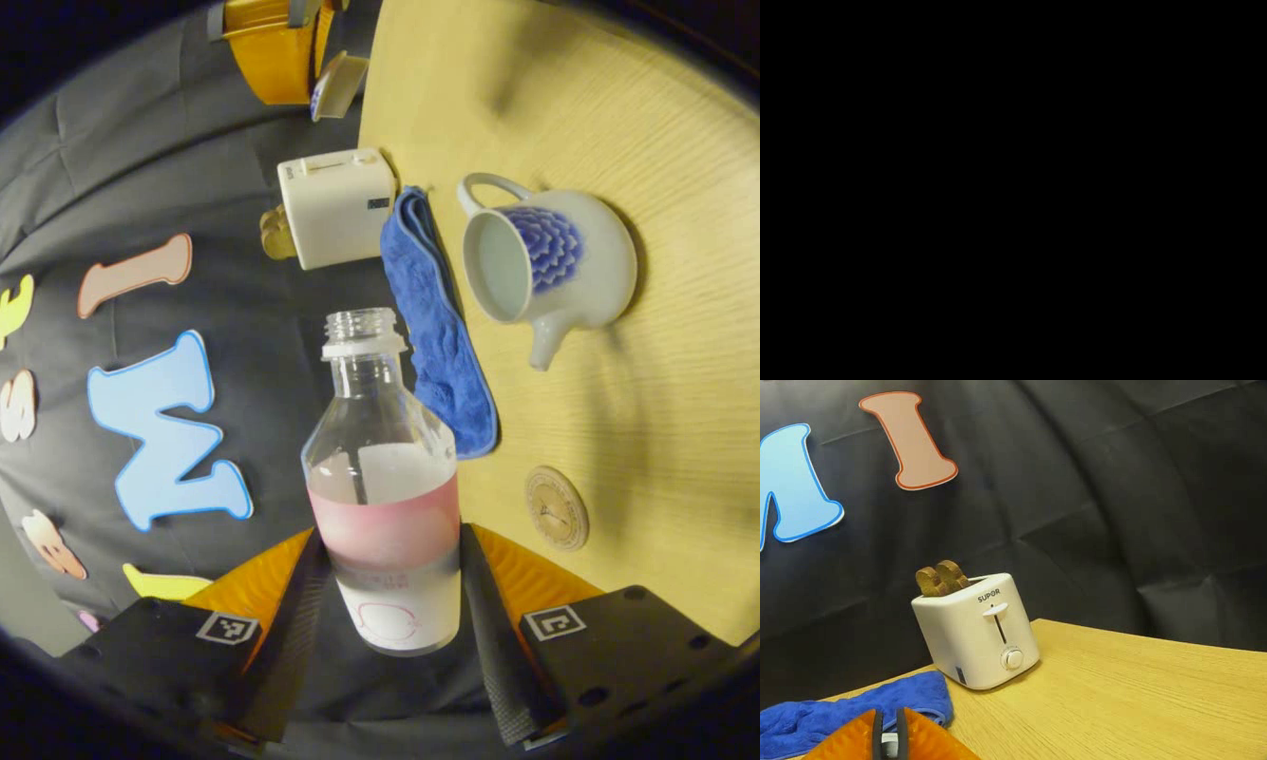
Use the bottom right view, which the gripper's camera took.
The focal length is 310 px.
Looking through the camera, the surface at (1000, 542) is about 72.2 centimeters away.
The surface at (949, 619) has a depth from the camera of 38.5 centimeters.
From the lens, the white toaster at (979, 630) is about 38.3 centimeters away.
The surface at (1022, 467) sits 72.8 centimeters from the camera.
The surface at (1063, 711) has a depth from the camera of 29.5 centimeters.
